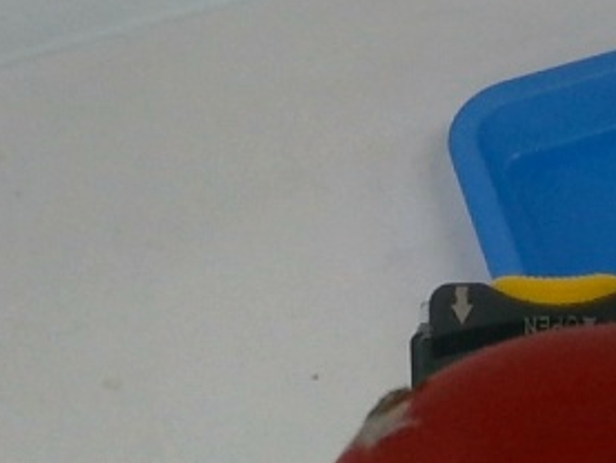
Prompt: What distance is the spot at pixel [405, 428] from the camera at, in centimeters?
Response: Roughly 6.1 centimeters.

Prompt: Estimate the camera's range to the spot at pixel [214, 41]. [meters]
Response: Estimated at 0.552 meters.

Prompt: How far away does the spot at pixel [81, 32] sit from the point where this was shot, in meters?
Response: Approximately 0.586 meters.

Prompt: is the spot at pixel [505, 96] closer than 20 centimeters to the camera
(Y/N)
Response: N

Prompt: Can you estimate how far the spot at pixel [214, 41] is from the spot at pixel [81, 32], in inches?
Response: Close to 3.6 inches.

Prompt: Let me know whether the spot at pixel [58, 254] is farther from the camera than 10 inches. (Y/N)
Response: Y

